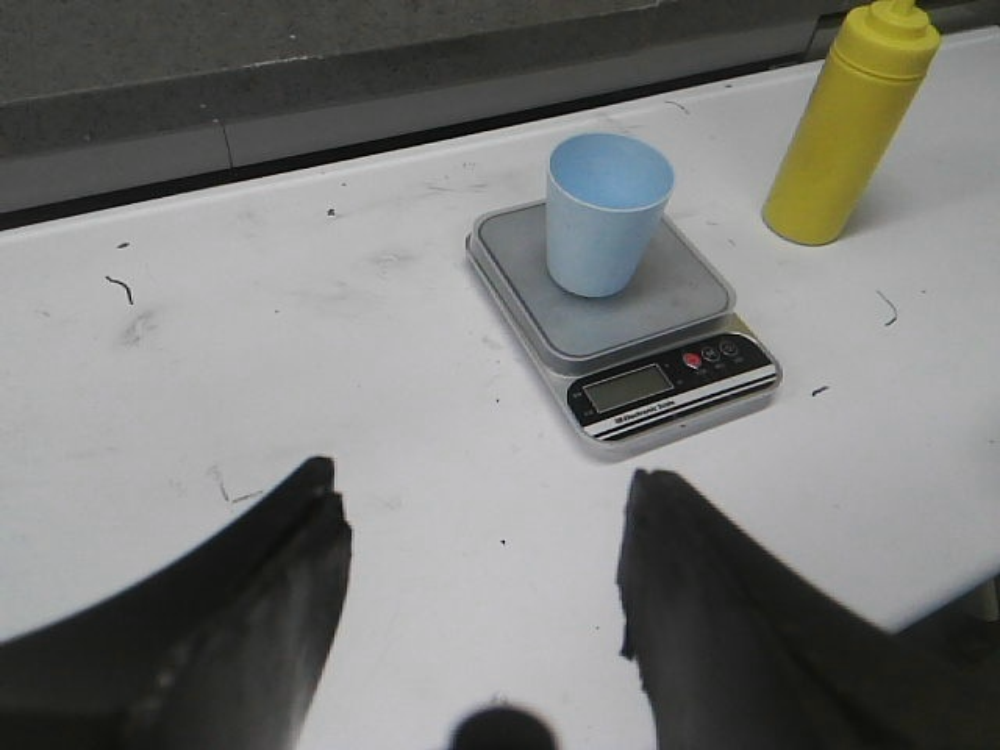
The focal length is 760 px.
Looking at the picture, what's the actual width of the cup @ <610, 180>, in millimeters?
66 mm
